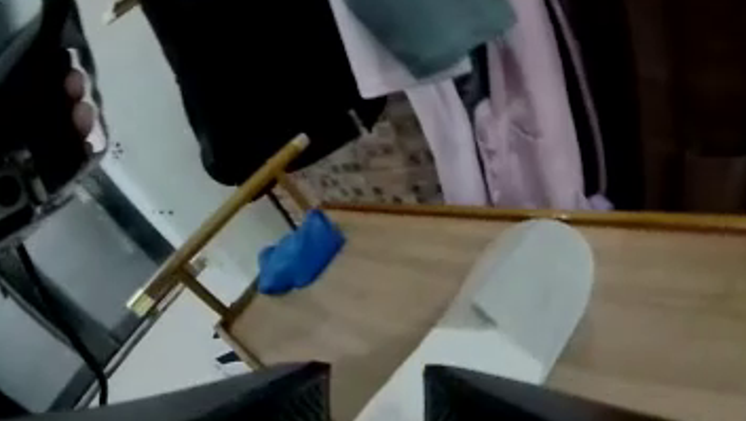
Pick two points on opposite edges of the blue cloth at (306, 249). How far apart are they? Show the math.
True size: about 15.2 cm
Endpoints: (258, 290), (335, 227)
Size in pixels = sqrt((335 - 258)^2 + (290 - 227)^2) = 99 px
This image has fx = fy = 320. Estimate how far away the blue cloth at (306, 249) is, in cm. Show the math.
Depth = focal length * true size / size in pixels = 320 * 15.2 / 99 = 49.1 cm
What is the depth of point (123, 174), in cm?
172.5
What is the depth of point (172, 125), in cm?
144.5
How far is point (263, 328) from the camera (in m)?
0.413
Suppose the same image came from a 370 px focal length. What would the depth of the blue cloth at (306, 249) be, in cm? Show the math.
Depth = focal length * true size / size in pixels = 370 * 15.2 / 99 = 56.8 cm
